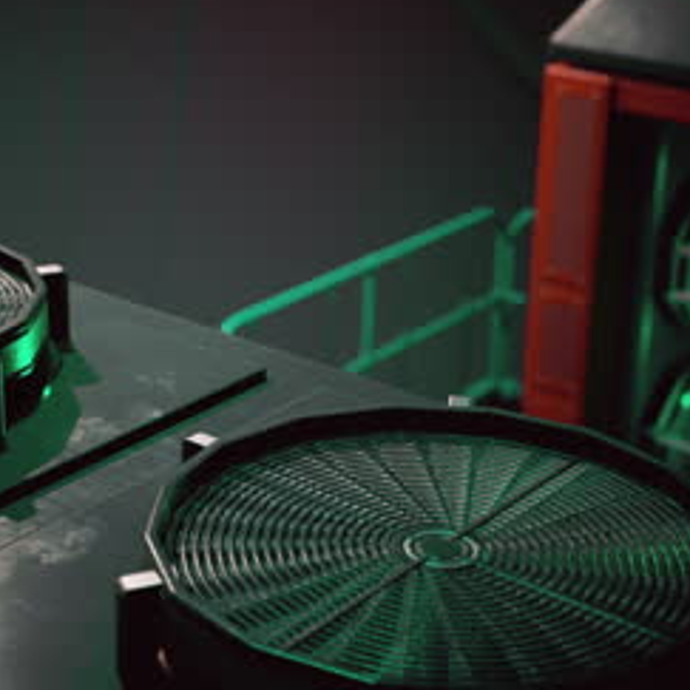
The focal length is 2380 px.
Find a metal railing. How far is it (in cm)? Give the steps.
Position in the image: (438, 325)
Opposite edges: (222, 322), (523, 296)
Size in the image = √((523 - 222)² + (322 - 296)²) = 302 px
Physical size ≈ 44.1 cm
Distance from the camera = focal length × physical size / size in the image = 2380 × 44.1 / 302 = 347.5 cm
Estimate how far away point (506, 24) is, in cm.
333.6
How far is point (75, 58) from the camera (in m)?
3.85
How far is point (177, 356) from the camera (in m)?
2.08
